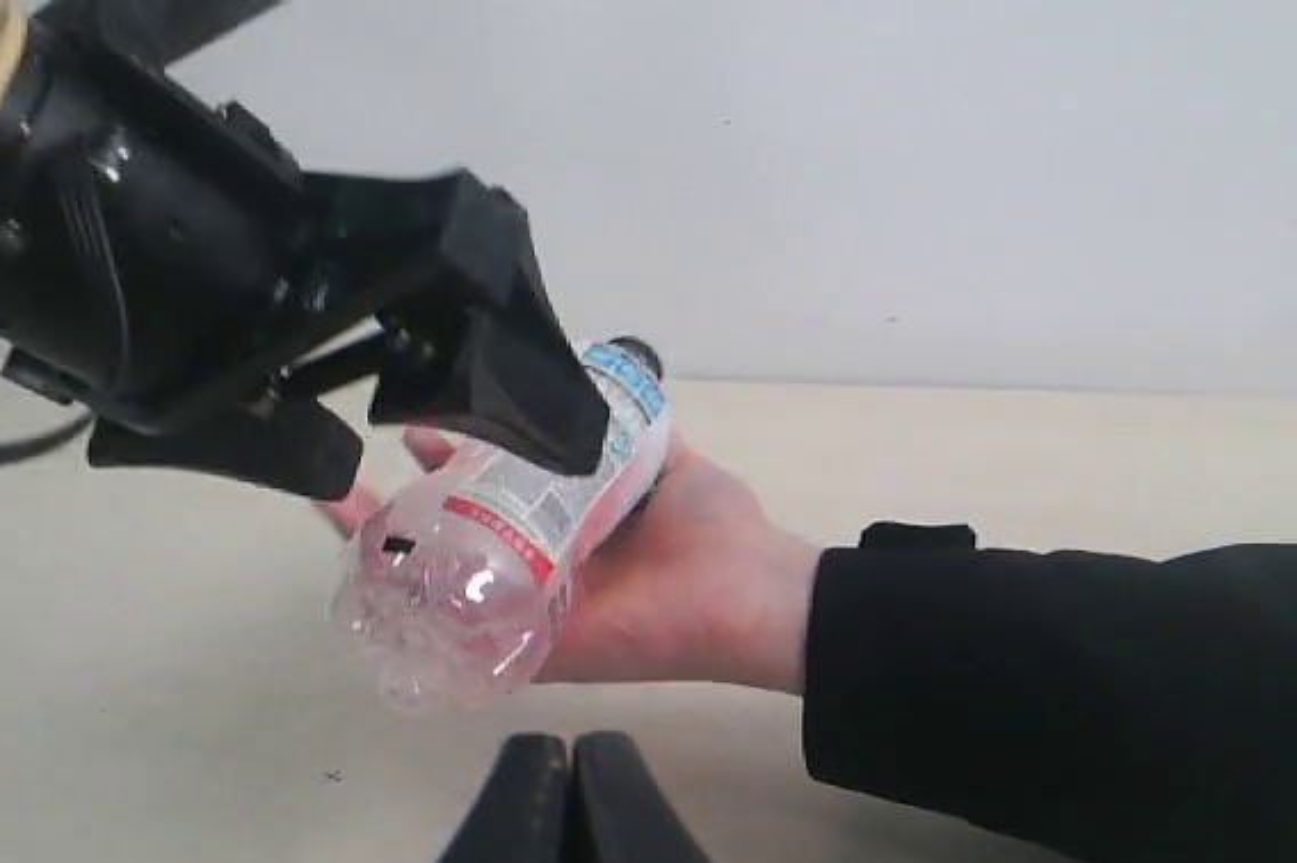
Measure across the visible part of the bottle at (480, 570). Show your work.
Actual size ≈ 12.0 cm
Endpoints: (375, 660), (670, 410)
Size in pixels = √((670 − 375)² + (660 − 410)²) = 387 px
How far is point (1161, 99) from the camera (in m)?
0.57
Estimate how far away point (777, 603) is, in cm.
32.9
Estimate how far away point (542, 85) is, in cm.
67.6
